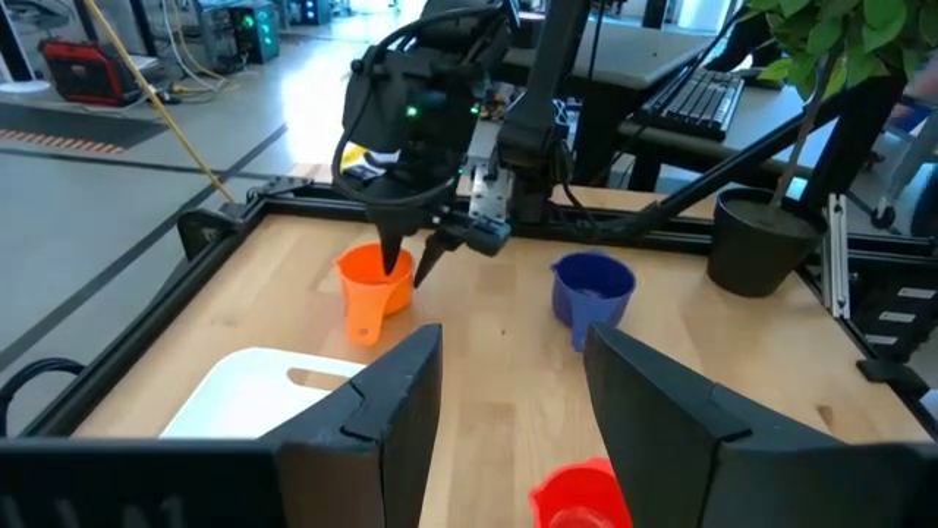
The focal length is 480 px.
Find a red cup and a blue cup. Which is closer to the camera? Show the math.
Red cup: pixel (578, 500), depth: about 33.3 cm
Blue cup: pixel (594, 280), depth: about 52.8 cm
Depths: 33.3 < 52.8
Answer: red cup
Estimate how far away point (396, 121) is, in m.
0.358
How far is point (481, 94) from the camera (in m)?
0.398
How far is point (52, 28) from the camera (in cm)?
362.6
